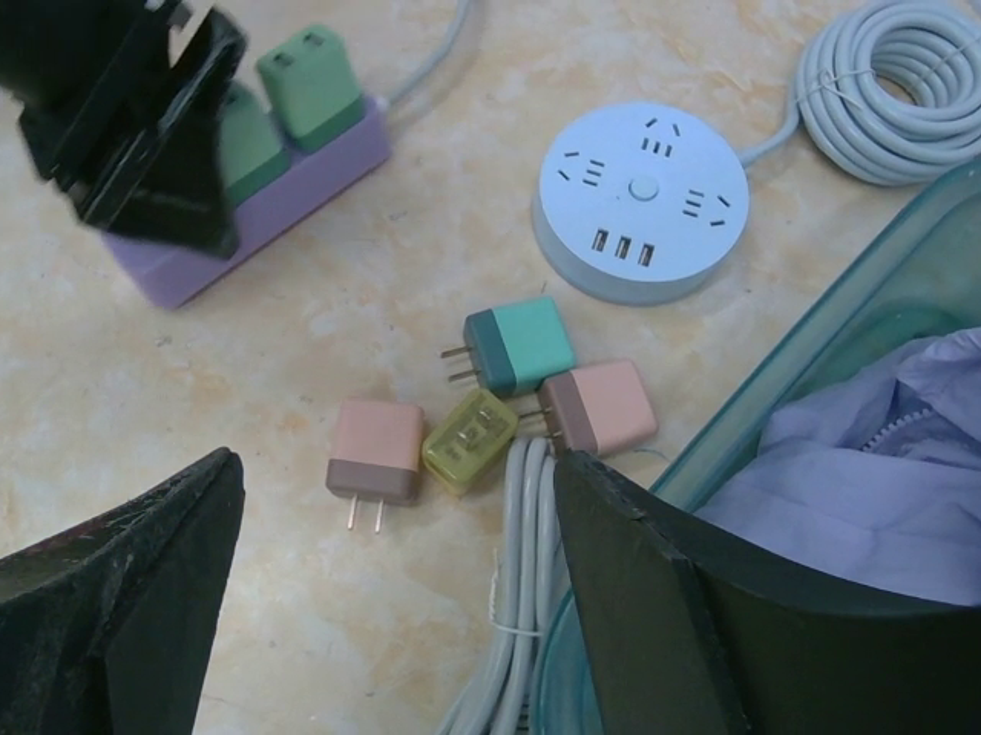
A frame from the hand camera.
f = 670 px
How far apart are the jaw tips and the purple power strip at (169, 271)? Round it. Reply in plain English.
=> Straight-line range from the fingertips to the purple power strip at (169, 271): 0.23 m.
